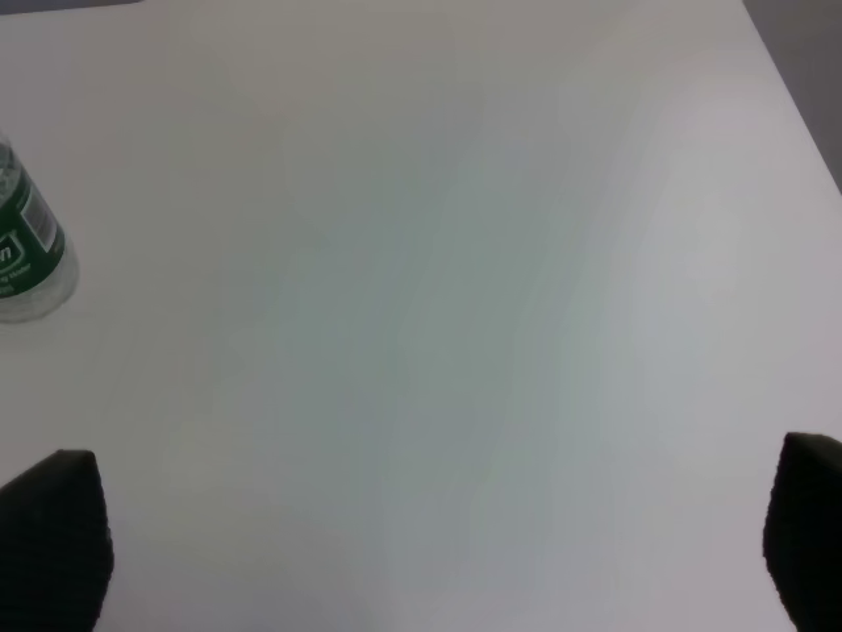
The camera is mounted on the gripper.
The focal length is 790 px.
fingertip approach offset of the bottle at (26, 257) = 276 millimeters.
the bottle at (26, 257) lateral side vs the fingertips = Left.
